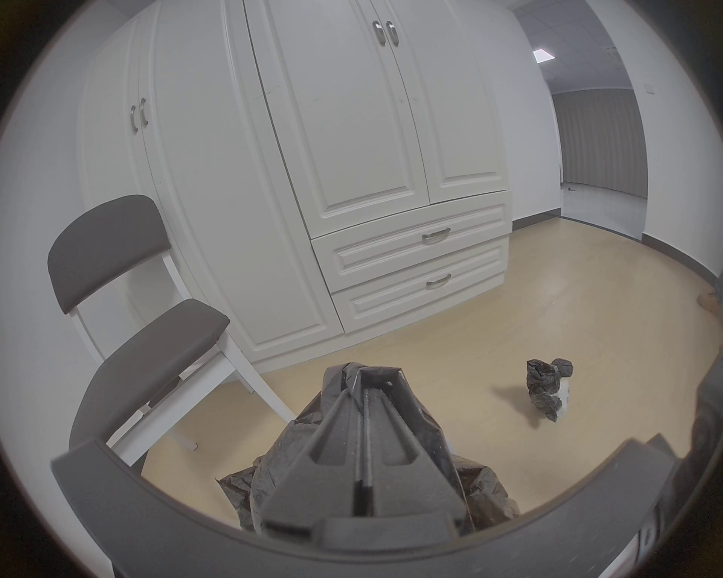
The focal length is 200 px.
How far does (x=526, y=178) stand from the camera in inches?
46.68

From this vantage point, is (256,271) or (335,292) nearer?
(256,271)

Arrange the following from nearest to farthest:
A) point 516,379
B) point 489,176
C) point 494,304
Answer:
point 516,379 < point 489,176 < point 494,304

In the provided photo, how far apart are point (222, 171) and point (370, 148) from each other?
419mm

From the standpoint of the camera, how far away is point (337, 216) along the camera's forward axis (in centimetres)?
54.2

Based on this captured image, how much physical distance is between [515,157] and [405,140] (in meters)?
1.38

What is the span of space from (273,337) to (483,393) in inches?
27.63

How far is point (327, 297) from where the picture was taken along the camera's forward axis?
64.5 cm

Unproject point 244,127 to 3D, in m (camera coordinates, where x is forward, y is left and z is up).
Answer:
(0.375, 0.310, 0.434)

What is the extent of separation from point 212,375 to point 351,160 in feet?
1.94

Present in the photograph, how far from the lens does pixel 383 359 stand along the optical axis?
67.2 cm

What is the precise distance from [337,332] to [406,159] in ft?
2.06

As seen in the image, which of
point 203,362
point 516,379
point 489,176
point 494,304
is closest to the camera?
point 203,362

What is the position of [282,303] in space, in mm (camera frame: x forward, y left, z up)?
(616, 258, -45)

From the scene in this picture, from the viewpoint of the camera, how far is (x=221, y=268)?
52.0 cm

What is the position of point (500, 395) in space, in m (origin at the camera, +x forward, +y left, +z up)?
(0.422, -0.382, -0.290)

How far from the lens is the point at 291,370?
2.390 feet

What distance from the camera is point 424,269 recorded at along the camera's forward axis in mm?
683

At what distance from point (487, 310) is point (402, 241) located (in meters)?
0.48

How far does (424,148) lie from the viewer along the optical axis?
506mm

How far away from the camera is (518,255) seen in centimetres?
103.0

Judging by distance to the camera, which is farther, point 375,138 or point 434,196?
point 434,196

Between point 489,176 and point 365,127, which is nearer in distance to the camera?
point 365,127
